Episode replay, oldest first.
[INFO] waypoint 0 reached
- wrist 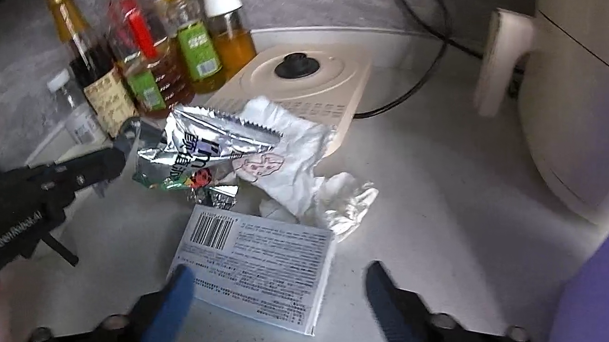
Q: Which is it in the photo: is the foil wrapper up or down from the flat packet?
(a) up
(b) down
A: a
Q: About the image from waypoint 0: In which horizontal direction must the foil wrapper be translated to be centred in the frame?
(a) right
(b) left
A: a
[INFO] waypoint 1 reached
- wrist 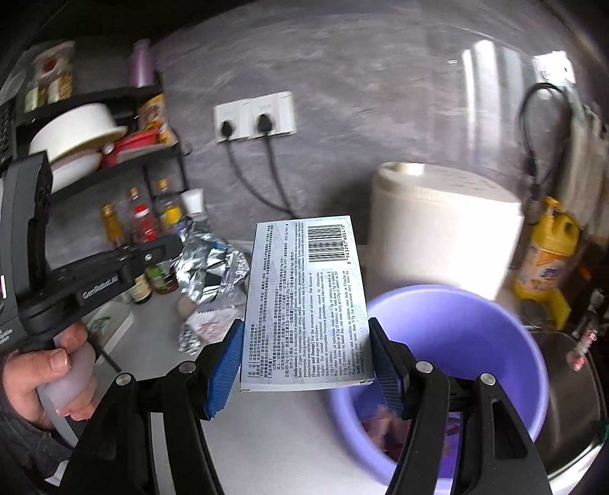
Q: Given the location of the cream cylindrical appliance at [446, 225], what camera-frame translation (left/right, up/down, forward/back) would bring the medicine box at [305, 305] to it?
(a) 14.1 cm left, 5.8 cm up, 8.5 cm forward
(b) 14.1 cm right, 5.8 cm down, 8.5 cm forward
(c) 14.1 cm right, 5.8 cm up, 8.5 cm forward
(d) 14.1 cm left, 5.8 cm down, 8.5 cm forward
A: c
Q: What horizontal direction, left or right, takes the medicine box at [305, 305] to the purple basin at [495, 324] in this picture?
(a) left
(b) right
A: b
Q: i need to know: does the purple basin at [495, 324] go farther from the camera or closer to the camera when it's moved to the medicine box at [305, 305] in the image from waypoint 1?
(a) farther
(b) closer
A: b
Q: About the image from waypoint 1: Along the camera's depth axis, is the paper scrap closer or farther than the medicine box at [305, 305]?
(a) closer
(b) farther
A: b
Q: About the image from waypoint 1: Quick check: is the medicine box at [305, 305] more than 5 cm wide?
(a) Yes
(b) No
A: a
